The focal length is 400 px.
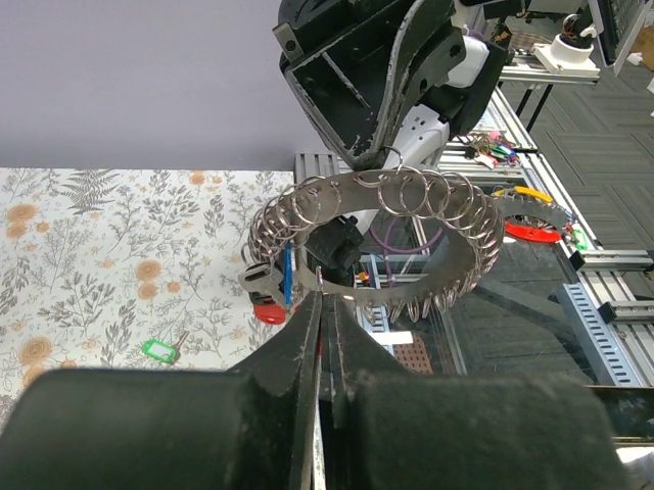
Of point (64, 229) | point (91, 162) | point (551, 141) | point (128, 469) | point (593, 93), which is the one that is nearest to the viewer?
point (128, 469)

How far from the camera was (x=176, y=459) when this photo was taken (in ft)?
0.096

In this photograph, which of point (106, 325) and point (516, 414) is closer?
point (516, 414)

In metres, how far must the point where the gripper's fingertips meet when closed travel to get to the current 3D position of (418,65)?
0.149

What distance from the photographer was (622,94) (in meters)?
3.028

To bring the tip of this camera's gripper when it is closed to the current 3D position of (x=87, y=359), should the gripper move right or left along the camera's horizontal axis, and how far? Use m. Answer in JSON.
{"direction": "left", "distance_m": 0.328}

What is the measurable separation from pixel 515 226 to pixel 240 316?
1.797ft

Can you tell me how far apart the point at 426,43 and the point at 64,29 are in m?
0.657

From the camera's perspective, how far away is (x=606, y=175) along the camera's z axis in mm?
2349

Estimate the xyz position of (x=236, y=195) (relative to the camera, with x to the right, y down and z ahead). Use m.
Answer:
(-0.178, -0.105, 0.762)

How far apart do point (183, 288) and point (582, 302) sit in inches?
26.48

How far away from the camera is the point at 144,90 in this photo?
0.706 metres

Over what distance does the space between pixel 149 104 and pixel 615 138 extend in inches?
117.29

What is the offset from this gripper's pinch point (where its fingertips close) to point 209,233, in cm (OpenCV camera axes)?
(-20.6, -4.9, 54.9)

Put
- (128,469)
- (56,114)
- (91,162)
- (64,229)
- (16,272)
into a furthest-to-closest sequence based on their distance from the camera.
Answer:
(91,162)
(56,114)
(64,229)
(16,272)
(128,469)

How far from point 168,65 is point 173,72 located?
0.015m

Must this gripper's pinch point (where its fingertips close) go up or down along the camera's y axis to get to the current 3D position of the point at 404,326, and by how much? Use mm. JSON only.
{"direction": "down", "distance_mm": 101}

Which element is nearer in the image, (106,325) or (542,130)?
(106,325)

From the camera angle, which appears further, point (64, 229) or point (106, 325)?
point (64, 229)

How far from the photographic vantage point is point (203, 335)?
57.9cm

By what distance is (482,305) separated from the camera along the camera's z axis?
67.0cm

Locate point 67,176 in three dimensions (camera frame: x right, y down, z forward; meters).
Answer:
(-0.497, -0.142, 0.748)

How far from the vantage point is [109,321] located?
22.72 inches

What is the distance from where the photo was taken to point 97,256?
643mm

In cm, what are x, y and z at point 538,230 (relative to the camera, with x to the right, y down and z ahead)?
(40.8, -4.0, 77.2)

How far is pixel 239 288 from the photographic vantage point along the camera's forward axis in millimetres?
635

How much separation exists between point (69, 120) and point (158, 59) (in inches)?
8.81
